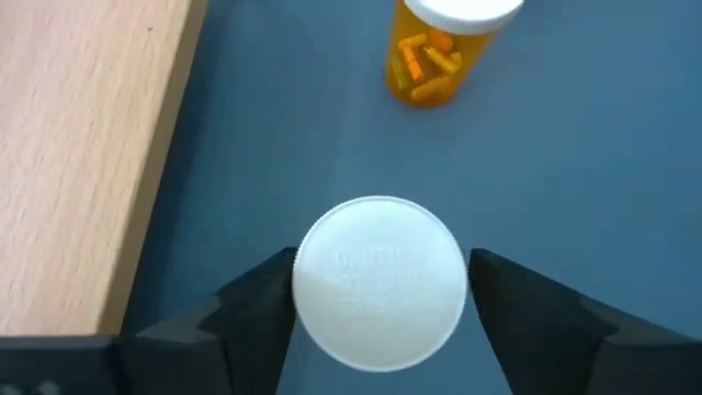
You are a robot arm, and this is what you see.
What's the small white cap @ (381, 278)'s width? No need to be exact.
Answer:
4 cm or so.
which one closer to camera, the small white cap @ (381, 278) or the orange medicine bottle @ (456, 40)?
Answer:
The small white cap, it seems.
